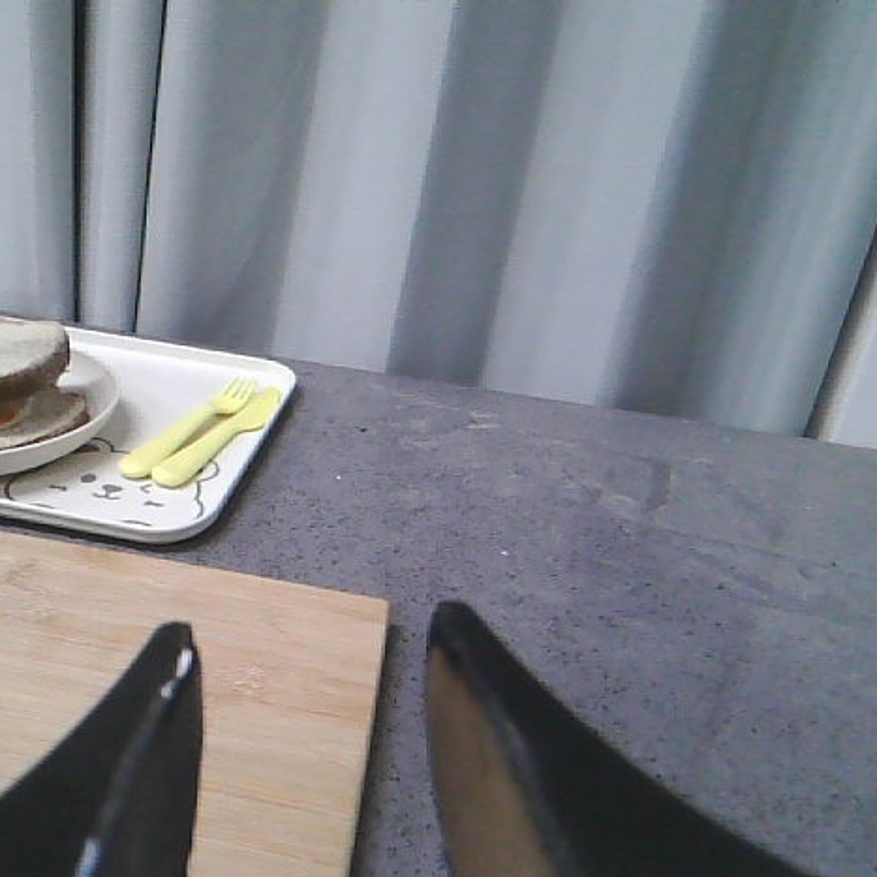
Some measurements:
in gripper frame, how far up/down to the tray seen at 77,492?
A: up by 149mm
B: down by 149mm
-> B
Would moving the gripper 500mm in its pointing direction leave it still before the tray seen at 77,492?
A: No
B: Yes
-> A
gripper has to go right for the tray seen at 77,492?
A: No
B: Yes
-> A
